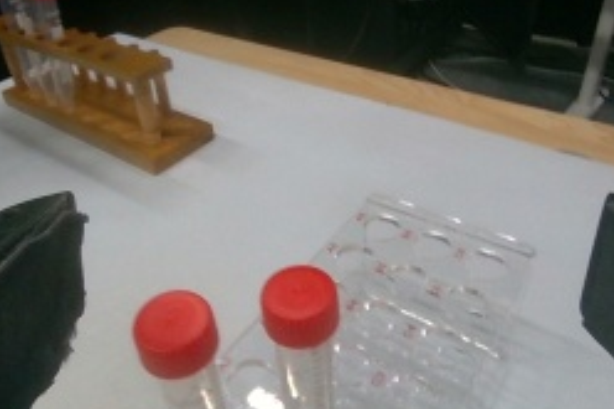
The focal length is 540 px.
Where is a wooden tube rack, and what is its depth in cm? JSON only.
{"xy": [122, 117], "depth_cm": 47.7}
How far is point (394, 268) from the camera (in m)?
0.225
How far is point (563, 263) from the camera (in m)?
0.311
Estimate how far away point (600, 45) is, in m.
1.497
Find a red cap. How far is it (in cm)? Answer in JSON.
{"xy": [300, 298], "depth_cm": 14.1}
